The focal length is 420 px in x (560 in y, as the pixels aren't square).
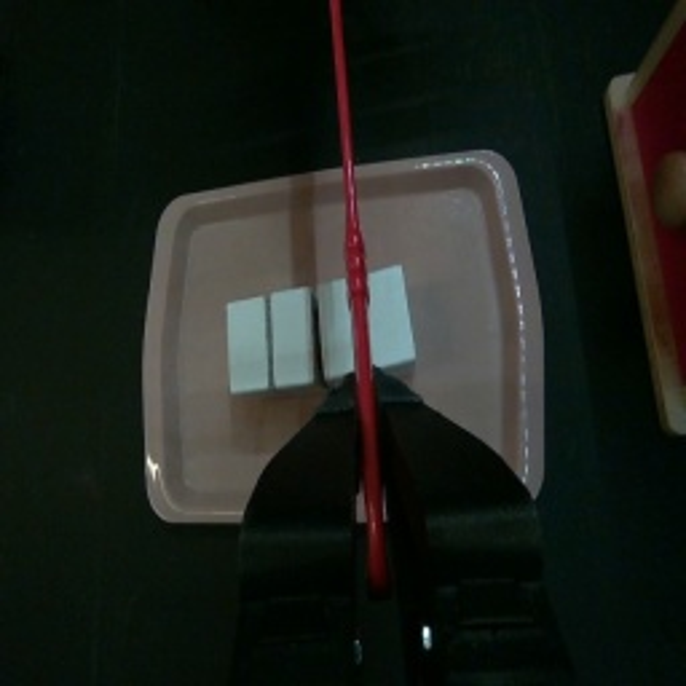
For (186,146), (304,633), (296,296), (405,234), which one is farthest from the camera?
(186,146)

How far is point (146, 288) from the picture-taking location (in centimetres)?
31.3

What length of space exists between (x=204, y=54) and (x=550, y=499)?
0.360 metres

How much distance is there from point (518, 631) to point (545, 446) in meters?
0.198

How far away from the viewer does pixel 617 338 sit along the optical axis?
0.820 ft

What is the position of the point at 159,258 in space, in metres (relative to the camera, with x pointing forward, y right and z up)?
(0.307, -0.134, 0.047)

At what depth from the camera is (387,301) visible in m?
0.239

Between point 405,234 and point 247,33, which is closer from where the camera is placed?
point 405,234

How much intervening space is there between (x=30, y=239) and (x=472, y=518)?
0.397 m

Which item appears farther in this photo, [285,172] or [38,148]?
[38,148]

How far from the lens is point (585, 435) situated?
242 mm

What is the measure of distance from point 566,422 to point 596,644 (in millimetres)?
89

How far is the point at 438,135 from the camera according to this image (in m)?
0.298

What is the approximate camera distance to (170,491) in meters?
0.273

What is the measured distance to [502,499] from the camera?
0.075m

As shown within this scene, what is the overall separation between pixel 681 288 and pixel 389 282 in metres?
0.160

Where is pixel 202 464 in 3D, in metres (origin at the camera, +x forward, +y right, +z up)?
(0.279, -0.093, -0.060)

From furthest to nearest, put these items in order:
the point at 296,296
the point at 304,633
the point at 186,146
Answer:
the point at 186,146, the point at 296,296, the point at 304,633

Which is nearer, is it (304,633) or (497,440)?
(304,633)

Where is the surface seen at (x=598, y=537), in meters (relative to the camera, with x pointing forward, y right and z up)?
(0.230, 0.142, -0.080)

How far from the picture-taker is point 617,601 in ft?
0.731

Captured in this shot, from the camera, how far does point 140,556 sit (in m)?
0.271

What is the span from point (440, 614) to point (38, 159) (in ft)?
1.406
